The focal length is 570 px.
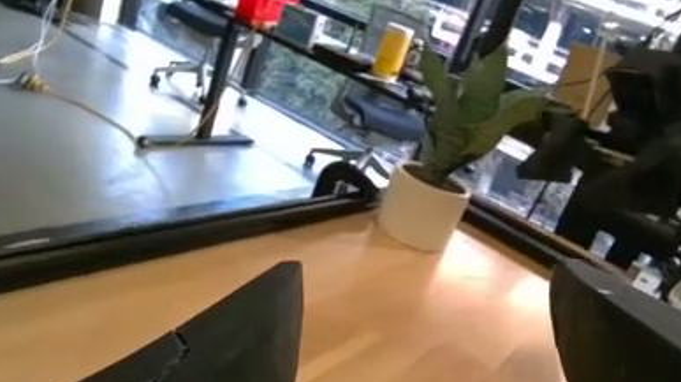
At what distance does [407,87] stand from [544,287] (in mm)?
2150

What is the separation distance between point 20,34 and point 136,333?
396.6 cm

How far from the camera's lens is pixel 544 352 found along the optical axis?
1.727ft

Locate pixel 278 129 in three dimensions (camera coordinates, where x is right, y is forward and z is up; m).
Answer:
(-0.391, 3.681, 0.396)

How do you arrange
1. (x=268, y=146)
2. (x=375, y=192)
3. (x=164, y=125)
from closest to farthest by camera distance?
(x=375, y=192), (x=164, y=125), (x=268, y=146)

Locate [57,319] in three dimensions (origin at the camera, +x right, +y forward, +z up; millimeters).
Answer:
(-171, 351, -78)

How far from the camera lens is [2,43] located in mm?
3392

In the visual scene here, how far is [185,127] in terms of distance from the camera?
3.211m

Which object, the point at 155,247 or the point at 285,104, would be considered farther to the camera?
the point at 285,104

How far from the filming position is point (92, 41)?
4190 millimetres

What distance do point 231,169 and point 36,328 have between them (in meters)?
2.617

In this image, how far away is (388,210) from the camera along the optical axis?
655 millimetres

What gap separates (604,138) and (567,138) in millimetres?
33

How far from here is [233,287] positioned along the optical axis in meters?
0.448

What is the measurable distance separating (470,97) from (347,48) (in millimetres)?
2087

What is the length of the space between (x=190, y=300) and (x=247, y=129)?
3259 millimetres

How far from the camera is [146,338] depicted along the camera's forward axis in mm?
361

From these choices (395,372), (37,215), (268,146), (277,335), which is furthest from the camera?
(268,146)

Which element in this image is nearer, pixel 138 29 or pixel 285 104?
pixel 285 104

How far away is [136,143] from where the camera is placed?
2.808 m

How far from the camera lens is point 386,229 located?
657 mm

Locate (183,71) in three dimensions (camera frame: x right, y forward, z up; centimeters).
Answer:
(-101.5, 374.8, 77.9)
